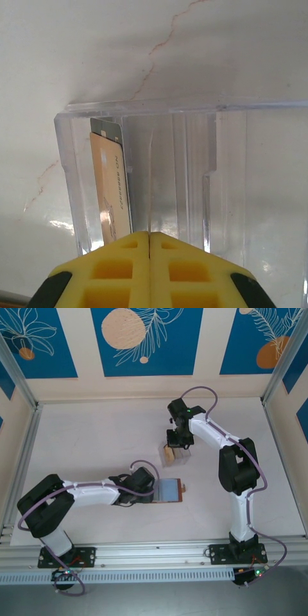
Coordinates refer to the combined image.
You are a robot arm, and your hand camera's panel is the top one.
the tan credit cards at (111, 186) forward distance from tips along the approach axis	28 millimeters
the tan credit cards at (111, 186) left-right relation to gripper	Left
